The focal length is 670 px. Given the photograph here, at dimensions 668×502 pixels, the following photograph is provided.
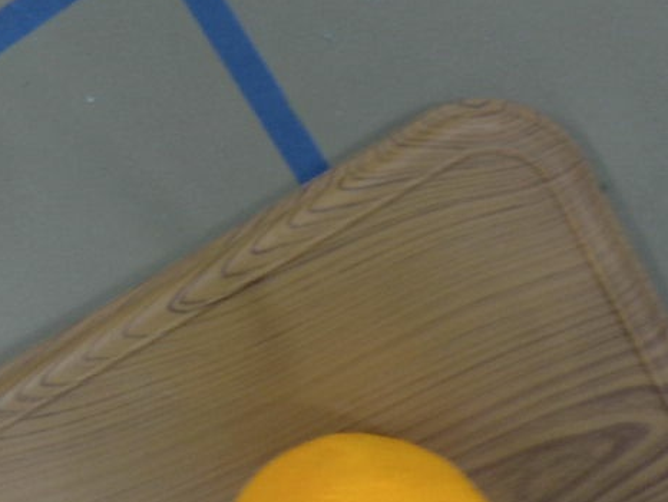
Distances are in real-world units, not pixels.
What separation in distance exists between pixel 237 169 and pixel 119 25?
0.173 ft

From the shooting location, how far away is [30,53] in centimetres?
18.4

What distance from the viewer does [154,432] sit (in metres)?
0.184

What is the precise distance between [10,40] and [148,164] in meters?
0.052

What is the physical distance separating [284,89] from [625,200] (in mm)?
104

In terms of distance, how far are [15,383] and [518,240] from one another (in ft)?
0.476

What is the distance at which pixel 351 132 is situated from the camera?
19.2 cm

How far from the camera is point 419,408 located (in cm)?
18.8

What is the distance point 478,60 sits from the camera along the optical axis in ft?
0.628

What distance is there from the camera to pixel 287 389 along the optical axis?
18.5cm

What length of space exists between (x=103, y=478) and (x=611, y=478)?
14.3 centimetres

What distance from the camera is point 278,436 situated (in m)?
0.187

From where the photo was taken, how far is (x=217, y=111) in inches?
7.43

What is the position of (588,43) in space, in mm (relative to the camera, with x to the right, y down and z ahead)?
(72, -59, 193)

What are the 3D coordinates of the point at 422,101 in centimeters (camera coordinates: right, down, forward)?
(2.5, -4.3, 19.2)

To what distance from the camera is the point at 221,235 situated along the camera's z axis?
190mm

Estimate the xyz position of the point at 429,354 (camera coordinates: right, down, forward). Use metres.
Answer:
(0.026, 0.029, 0.186)
